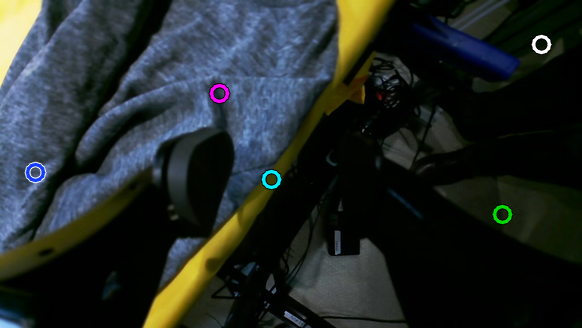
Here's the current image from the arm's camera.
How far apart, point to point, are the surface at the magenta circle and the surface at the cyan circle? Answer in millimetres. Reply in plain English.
roughly 55 mm
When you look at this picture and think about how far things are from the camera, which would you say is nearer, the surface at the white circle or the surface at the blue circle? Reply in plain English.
It looks like the surface at the blue circle is nearer.
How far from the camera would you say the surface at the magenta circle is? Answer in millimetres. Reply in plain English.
It's roughly 132 mm from the lens.
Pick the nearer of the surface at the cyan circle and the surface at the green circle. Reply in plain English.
Looks like the surface at the cyan circle.
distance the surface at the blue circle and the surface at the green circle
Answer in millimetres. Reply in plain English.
Roughly 1151 mm.
